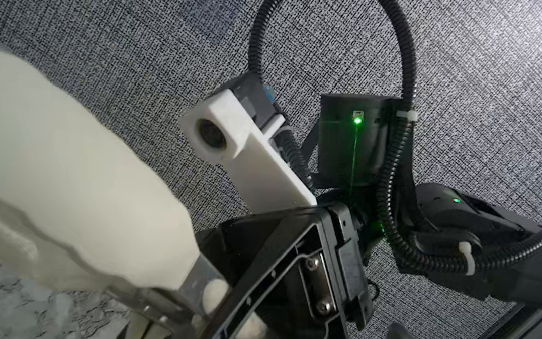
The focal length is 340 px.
How far away does the spot at pixel <251, 270> sit from the point where this was shot?
[A] 155 mm [B] 271 mm
A
How far away does the spot at pixel <318, 60> sit from the point where this was shot?
[A] 463 mm [B] 315 mm
A
How far away does the spot at pixel <226, 105> sit from the point where this was shot?
[A] 180 mm [B] 93 mm [C] 349 mm
A
How far away does the spot at pixel <467, 186> sit from the point where this was shot?
[A] 531 mm [B] 273 mm
A
How far away does the spot at pixel <44, 141> sit from the point where this was shot?
[A] 89 mm [B] 55 mm
A
How far away does the spot at pixel <291, 149> sit from the point where this was shot?
[A] 216 mm [B] 135 mm [C] 53 mm [D] 84 mm
A
